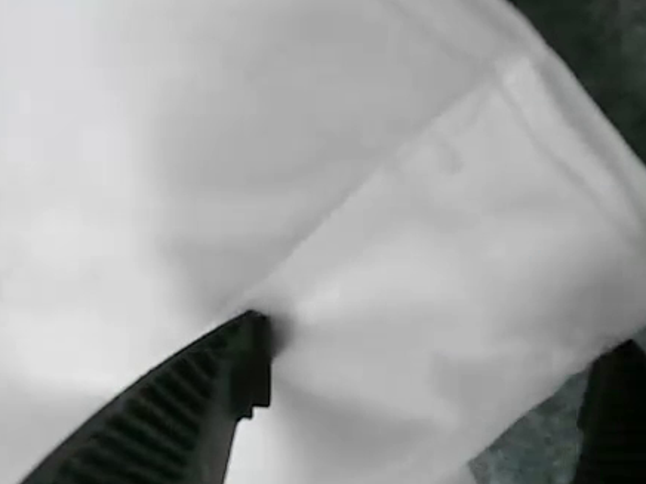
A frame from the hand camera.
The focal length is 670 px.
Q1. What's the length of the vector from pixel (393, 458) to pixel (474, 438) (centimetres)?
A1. I'd say 1.7 cm.

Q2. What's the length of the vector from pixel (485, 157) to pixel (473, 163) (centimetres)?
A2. I'd say 0.2 cm.

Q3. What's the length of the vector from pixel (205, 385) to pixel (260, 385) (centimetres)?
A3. I'd say 1.8 cm.

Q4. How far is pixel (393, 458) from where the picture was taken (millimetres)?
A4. About 135 mm from the camera.

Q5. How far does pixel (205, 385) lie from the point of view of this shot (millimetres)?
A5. Its depth is about 107 mm.

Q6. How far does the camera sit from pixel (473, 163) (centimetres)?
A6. It's roughly 10.9 cm from the lens.

